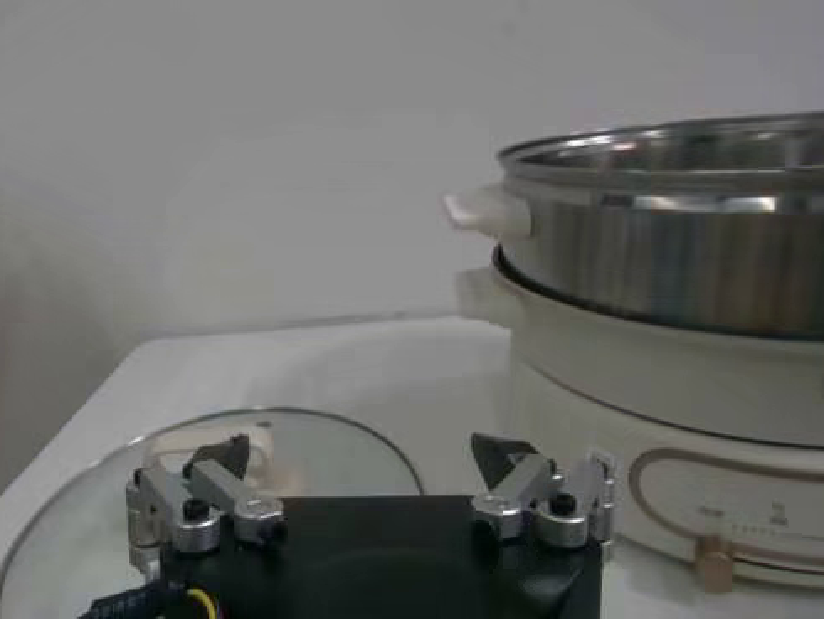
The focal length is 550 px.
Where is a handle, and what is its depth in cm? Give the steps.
Pixel: (486, 211)
Opposite edges: (453, 225), (526, 206)
Size in pixels = sqrt((526 - 453)**2 + (225 - 206)**2) = 75 px
True size ~ 4.2 cm
Depth = focal length * true size / size in pixels = 550 * 4.2 / 75 = 30.8 cm
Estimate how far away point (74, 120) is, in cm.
64.5
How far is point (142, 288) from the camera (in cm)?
71.2
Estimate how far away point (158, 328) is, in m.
0.730
